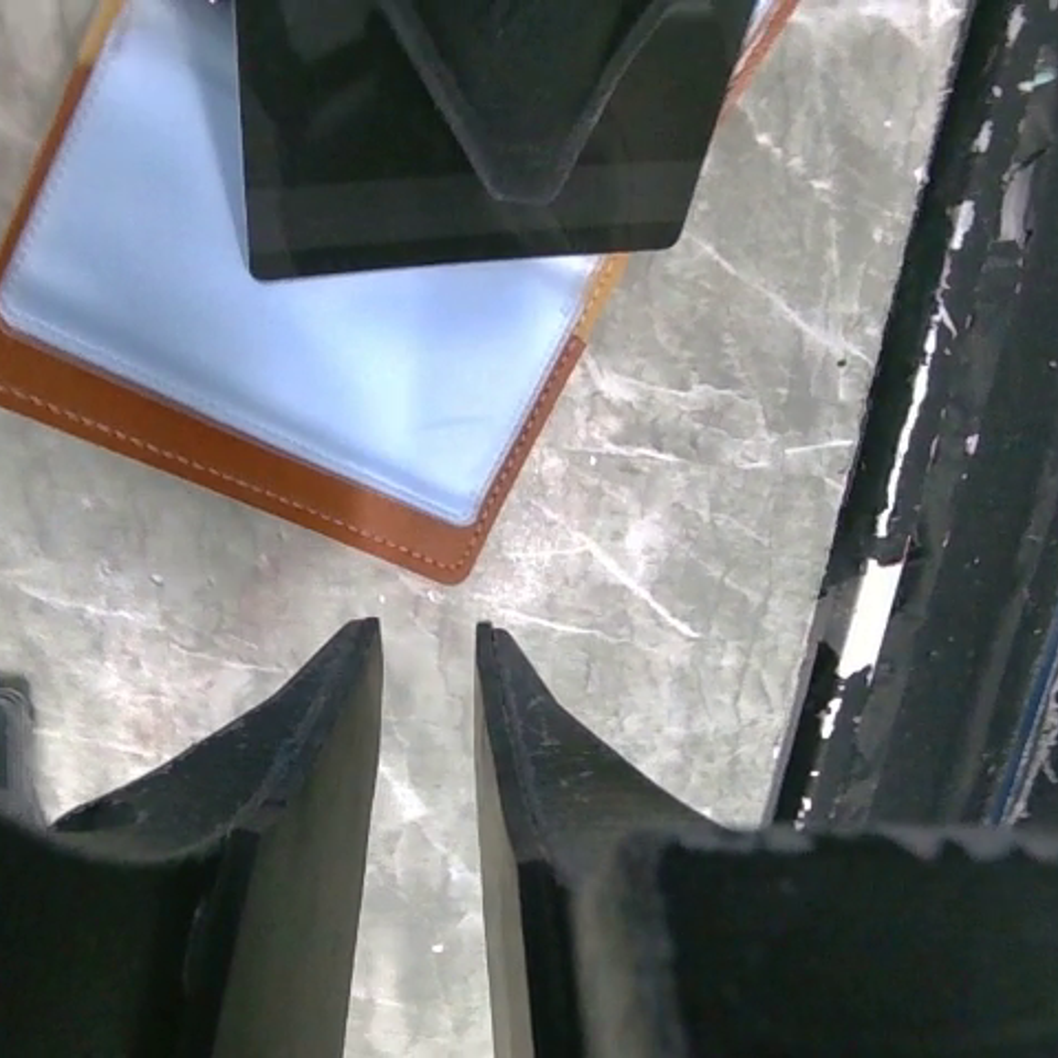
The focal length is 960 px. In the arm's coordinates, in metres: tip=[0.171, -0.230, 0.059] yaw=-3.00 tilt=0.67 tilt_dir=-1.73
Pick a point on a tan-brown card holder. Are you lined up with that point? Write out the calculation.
Tan-brown card holder: pixel (12, 373)
Where the gripper would land if it went straight down: (382, 557)
Error right in the image ≈ -0.067 m
Error up in the image ≈ 0.039 m
Image right, in the arm's axes = (cos(yaw), sin(yaw)) = (cos(-3.00), sin(-3.00)) = (-0.990, -0.141)
Image up, in the arm's axes = (-sin(yaw), cos(yaw)) = (0.141, -0.990)
Move = error right × image right + error up × image up = -0.067 × (-0.990, -0.141) + 0.039 × (0.141, -0.990) = (0.072, -0.029) m
Target = tip + move = (0.171, -0.230) + (0.072, -0.029) = (0.243, -0.259) m
Distance to move = √(0.072² + (-0.029)²) = 0.078 m
Lined up (within 0.02 m)? 0.078 ≥ 0.02, so no
